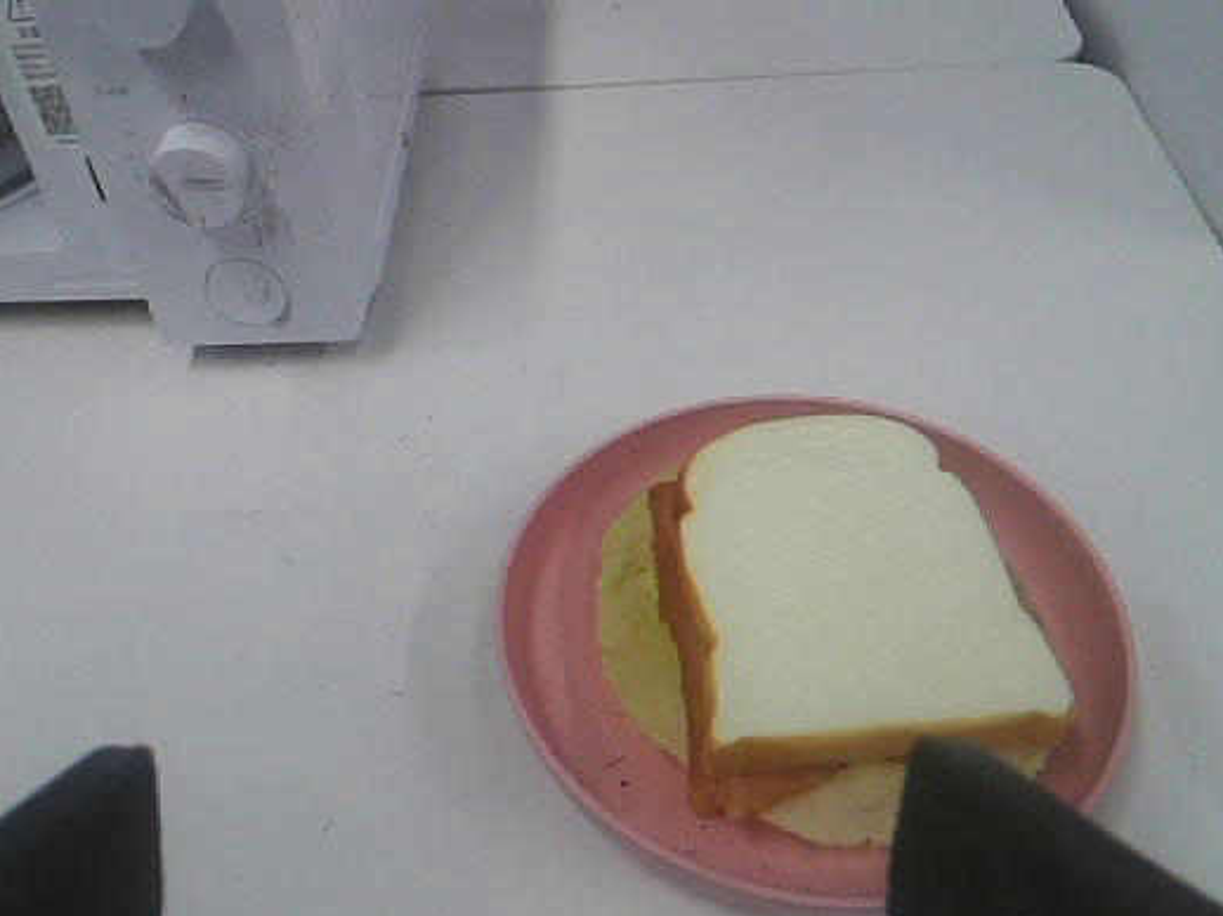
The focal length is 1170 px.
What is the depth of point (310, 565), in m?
0.47
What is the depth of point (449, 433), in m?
0.51
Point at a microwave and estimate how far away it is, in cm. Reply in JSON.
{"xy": [182, 154], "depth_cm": 44.5}
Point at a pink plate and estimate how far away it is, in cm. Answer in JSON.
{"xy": [607, 766], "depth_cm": 39.5}
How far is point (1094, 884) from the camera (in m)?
0.09
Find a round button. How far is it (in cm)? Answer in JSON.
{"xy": [246, 293], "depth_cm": 51.1}
